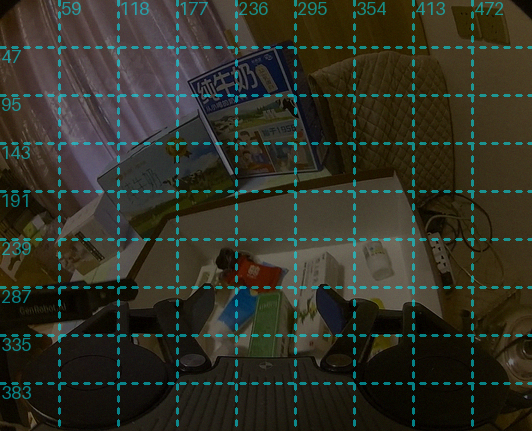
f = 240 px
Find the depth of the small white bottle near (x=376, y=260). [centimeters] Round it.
~28 centimetres

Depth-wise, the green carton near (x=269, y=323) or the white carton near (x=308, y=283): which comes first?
the green carton

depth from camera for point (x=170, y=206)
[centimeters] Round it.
~55 centimetres

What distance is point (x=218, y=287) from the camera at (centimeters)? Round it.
~36 centimetres

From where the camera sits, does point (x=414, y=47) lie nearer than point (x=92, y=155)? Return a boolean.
true

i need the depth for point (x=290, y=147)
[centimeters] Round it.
~50 centimetres

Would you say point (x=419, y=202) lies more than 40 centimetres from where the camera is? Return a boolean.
true

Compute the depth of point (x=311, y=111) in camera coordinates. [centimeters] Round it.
~46 centimetres

